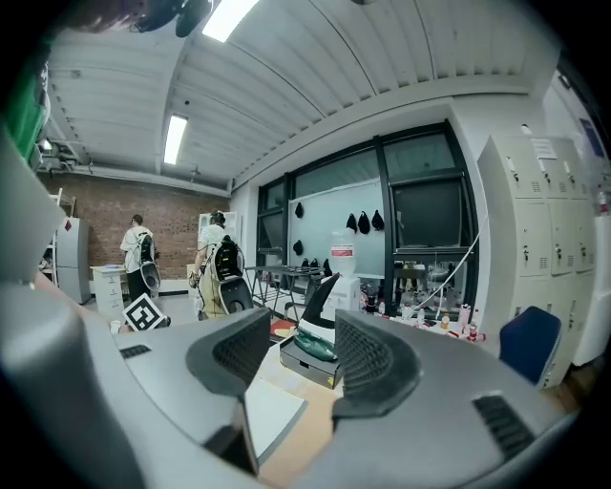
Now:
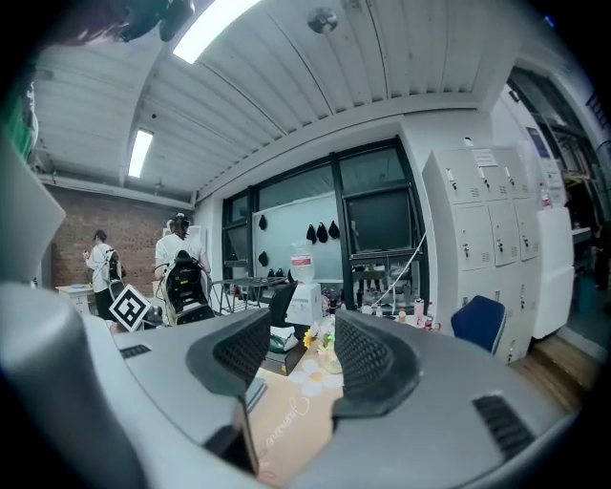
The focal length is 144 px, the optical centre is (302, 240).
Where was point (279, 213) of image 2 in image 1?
[316, 201]
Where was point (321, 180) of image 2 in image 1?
[360, 167]
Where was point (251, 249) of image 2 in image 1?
[286, 237]
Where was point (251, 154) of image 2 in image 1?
[288, 139]
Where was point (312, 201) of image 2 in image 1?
[352, 188]
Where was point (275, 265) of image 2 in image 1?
[310, 255]
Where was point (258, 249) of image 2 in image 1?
[293, 238]
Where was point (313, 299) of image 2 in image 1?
[352, 294]
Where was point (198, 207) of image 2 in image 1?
[234, 195]
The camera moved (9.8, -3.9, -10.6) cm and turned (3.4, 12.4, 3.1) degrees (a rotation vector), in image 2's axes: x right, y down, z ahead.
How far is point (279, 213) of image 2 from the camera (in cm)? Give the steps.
Same point in image 1: (316, 201)
Lens distortion: small
Corrected for the turn = (316, 201) rotated by (-3.4, -12.4, -3.1) degrees = (283, 210)
Parallax in x = 283 − 279 = 4 px, too small to triangulate
Depth ≈ 243.8 cm
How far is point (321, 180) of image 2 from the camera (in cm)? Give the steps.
Same point in image 1: (360, 167)
Lens distortion: too large to triangulate
Depth ≈ 215.0 cm
